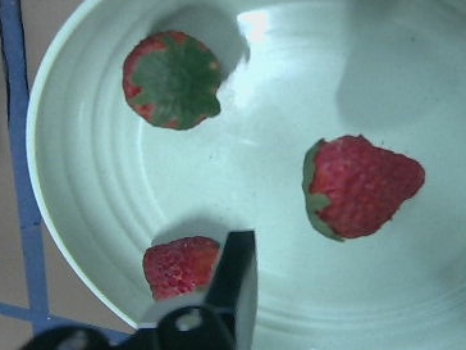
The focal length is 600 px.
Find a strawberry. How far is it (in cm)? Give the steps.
Pixel: (359, 183)
Opposite edges: (305, 194), (424, 173)
Size in the image = √((424 - 305)² + (194 - 173)²) = 121 px
Physical size ≈ 4.3 cm
Depth = focal length × physical size / size in the image = 600 × 4.3 / 121 = 21.3 cm
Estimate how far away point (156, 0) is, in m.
0.178
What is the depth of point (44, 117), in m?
0.202
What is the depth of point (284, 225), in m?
0.238
